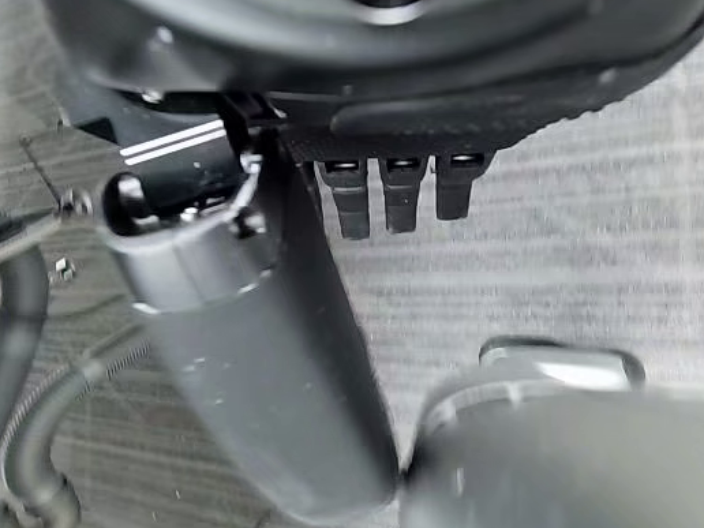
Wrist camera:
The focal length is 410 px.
So how far away from us is the spot at (345, 70) in this picture? Give it in centimetres. Round it.
6
Along the viewing direction, how far away is the spot at (66, 266)? Give it in centimetres. Round it.
89
Can you tell me which is farther away, the spot at (394, 367) or the spot at (389, 485)?
spot at (394, 367)
